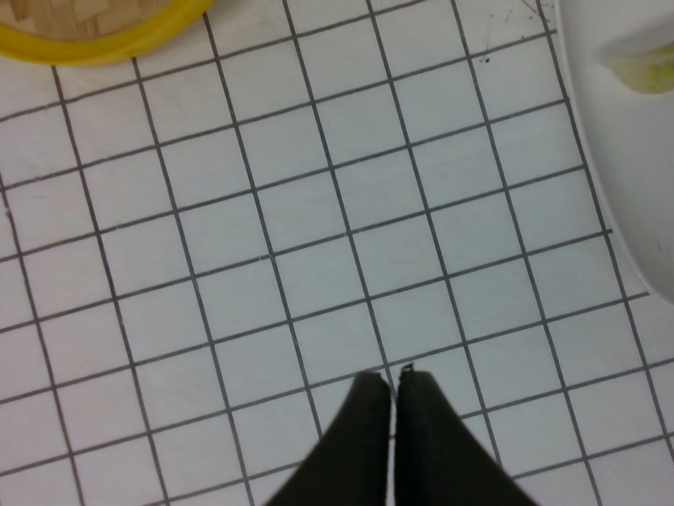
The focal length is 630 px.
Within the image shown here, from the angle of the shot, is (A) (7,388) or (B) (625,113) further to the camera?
(A) (7,388)

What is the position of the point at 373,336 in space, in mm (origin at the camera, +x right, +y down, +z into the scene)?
(21, 49, 365)

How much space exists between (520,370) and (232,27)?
26.1cm

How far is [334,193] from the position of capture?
371mm

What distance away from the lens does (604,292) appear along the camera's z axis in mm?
355

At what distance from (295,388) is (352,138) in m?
0.149

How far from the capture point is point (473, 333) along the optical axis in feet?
1.180

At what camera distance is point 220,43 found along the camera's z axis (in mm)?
382

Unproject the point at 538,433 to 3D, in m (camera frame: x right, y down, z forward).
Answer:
(0.115, 0.103, 0.354)

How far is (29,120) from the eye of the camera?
15.39 inches

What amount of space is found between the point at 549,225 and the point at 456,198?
0.056 m

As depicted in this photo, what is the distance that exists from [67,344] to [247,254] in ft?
0.385

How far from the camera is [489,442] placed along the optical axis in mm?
356

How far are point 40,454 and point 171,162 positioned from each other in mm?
185

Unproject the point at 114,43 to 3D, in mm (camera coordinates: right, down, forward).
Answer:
(-123, -116, 364)

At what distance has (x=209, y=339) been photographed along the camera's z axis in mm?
374

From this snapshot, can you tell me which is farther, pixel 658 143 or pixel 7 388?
pixel 7 388

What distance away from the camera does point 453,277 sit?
362 mm

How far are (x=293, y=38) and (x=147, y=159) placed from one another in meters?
0.111

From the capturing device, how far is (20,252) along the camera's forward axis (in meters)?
0.388

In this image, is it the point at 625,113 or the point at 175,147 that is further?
the point at 175,147
